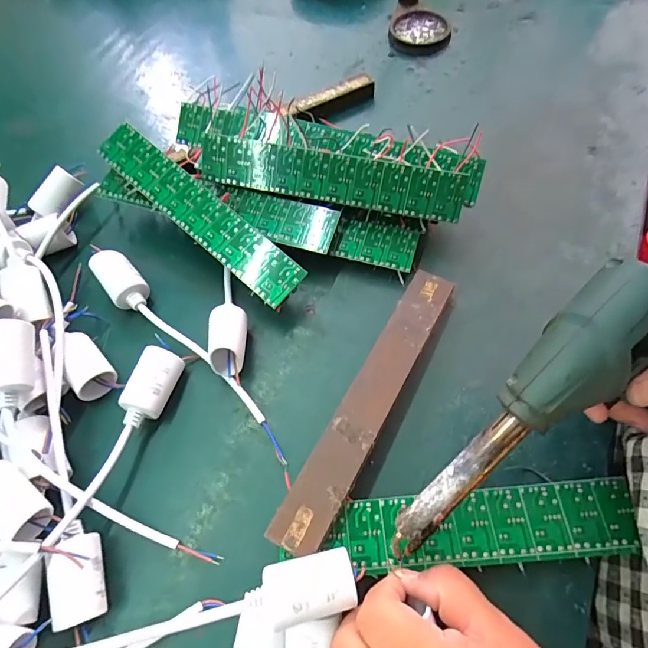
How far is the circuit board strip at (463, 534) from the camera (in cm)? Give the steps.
Endpoints: (324, 541), (634, 518)
Actual span ≈ 17.8 cm
Apparent span = √((634 − 324)² + (541 − 518)²) = 311 px
Focal length ≈ 430 px
Depth = focal length × actual span ÷ apparent span = 430 × 17.8 ÷ 311 = 24.6 cm
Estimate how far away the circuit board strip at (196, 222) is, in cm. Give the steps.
Endpoints: (101, 146), (288, 296)
Actual span ≈ 18.6 cm
Apparent span = √((288 − 101)² + (296 − 146)²) = 240 px
Depth = focal length × actual span ÷ apparent span = 430 × 18.6 ÷ 240 = 33.3 cm
